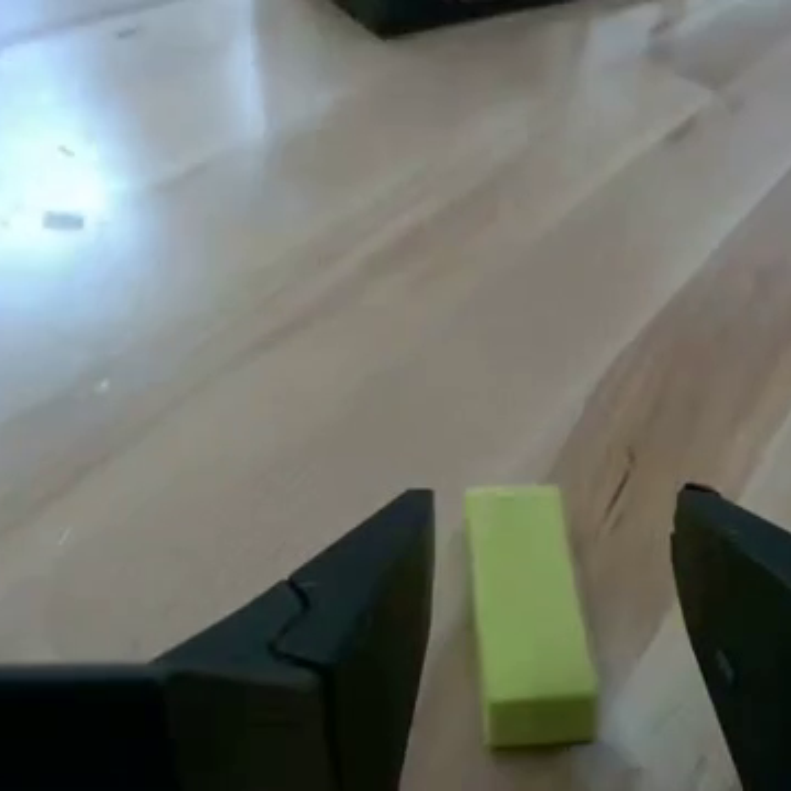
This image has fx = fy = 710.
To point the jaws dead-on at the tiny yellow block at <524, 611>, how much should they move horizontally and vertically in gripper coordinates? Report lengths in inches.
Left by 0.2 inches, then down by 1.2 inches.
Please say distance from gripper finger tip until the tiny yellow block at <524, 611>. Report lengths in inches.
1.5 inches.
